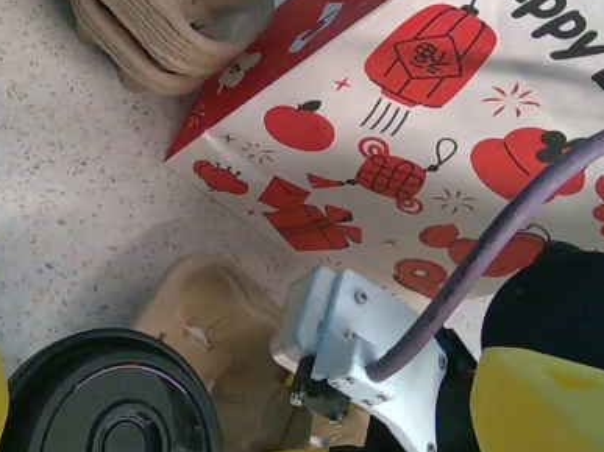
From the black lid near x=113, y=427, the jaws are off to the right as seen in the photo.
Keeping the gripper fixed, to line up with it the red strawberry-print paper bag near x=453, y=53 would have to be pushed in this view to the left.
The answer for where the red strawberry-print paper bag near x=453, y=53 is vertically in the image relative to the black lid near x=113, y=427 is up.
